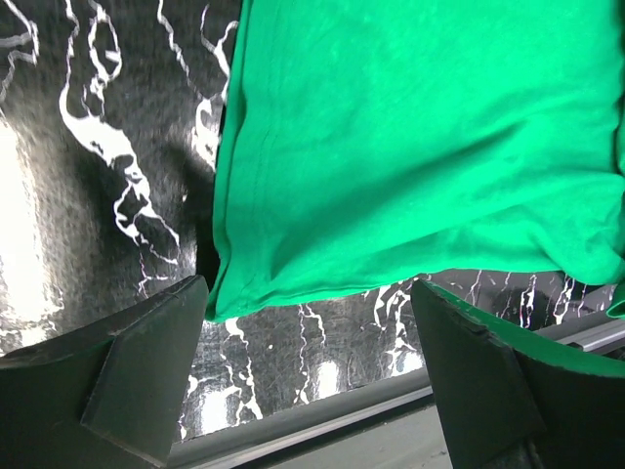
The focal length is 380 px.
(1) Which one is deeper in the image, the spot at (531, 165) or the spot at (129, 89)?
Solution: the spot at (531, 165)
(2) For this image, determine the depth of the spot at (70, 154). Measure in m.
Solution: 0.161 metres
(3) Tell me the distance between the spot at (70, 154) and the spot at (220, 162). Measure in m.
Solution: 0.064 metres
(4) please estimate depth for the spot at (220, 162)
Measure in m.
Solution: 0.190 metres
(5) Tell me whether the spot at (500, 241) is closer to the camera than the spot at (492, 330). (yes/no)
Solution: no
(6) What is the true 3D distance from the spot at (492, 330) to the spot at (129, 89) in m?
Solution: 0.168 metres
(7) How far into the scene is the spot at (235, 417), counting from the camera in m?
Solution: 0.239 metres
